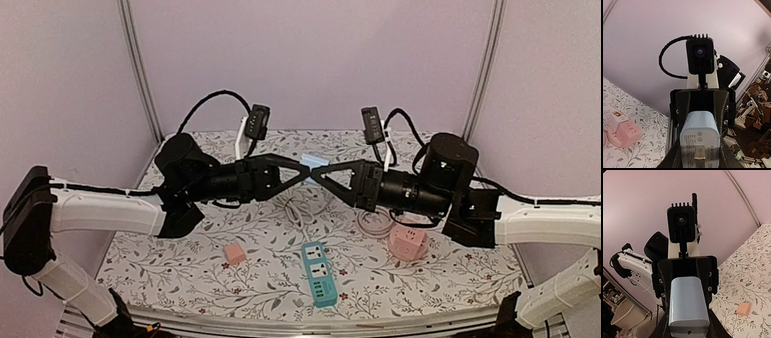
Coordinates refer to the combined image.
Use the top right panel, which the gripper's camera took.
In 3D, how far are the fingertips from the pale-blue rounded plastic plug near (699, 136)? 2.5 centimeters
